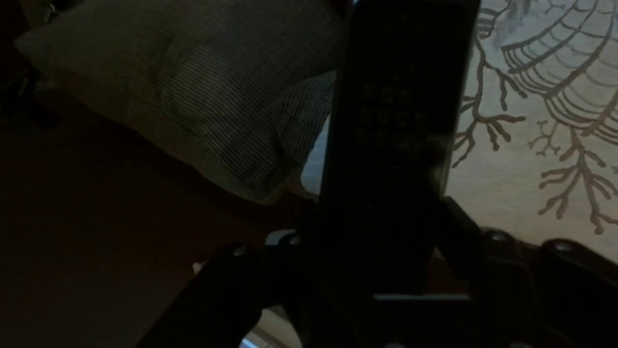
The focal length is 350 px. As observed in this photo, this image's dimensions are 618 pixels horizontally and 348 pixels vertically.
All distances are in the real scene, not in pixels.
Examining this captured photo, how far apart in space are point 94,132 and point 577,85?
101.0 cm

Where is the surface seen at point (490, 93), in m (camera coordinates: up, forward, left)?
(0.065, 0.280, -0.141)

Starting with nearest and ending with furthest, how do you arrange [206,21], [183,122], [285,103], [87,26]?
[285,103]
[183,122]
[206,21]
[87,26]

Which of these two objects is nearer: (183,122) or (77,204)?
(183,122)

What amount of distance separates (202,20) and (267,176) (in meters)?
0.278

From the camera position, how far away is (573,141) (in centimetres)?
26.0

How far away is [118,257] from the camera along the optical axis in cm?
79.4

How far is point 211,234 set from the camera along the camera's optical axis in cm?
78.9

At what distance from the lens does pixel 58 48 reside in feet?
1.948

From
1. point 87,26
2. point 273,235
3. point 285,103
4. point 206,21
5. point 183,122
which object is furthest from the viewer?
point 87,26

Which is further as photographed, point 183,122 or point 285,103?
point 183,122

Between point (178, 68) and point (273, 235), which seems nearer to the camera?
point (273, 235)

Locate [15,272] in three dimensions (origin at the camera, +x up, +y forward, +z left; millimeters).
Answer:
(-214, 786, 655)

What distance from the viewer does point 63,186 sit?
86.5 centimetres

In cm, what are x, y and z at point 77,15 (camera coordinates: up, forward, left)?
(27.2, 60.0, 39.6)

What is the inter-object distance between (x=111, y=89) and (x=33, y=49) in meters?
0.180

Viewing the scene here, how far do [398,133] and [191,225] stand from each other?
2.441ft

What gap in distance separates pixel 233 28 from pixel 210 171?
217 mm

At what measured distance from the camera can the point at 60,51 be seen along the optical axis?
1.949ft

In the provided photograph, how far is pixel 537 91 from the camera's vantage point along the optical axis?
269mm

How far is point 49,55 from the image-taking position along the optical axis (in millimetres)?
603

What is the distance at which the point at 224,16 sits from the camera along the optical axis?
531 millimetres

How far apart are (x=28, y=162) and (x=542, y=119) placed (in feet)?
3.536
